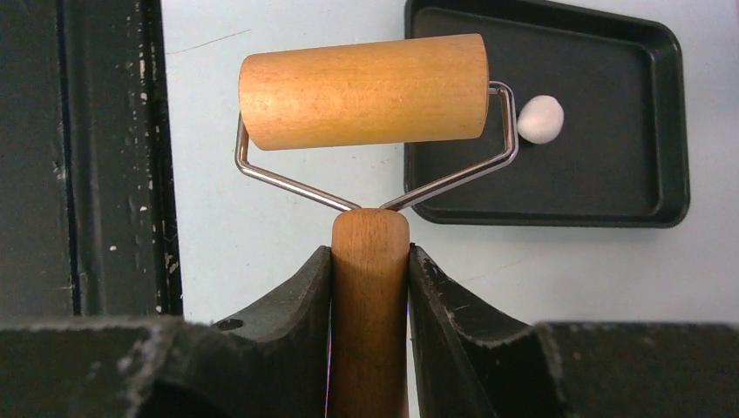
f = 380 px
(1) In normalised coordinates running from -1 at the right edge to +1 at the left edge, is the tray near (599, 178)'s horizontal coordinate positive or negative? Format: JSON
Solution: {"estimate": "negative"}
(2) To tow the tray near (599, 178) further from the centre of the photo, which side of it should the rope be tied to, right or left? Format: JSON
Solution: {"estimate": "right"}
